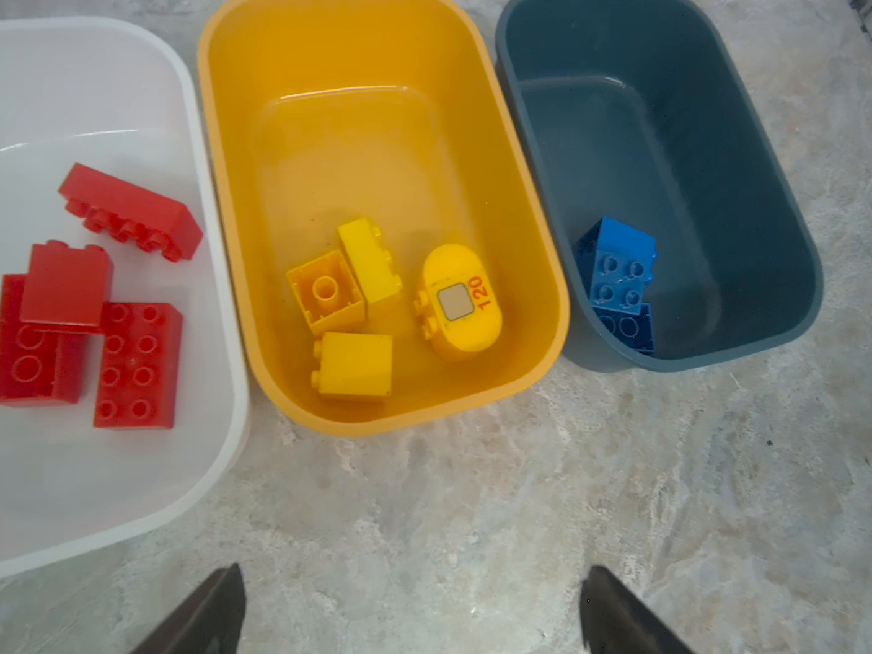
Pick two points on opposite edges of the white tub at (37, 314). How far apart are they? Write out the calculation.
True size ≈ 24.6 cm
Edges: (37, 20), (37, 567)
Apparent size = 567 - 20 = 547 px
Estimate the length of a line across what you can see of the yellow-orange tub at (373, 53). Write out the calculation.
True size ≈ 16.2 cm
Edges: (225, 231), (526, 166)
Apparent size = √((526 - 225)² + (231 - 166)²) = 308 px
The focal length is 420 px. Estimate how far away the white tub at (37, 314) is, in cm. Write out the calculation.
Distance from the camera = focal length · true size / apparent size = 420 · 24.6 / 547 = 18.9 cm
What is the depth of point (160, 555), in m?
0.223
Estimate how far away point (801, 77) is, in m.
0.383
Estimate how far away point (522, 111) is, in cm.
24.1
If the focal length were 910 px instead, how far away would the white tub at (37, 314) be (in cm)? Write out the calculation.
Distance from the camera = focal length · true size / apparent size = 910 · 24.6 / 547 = 40.9 cm
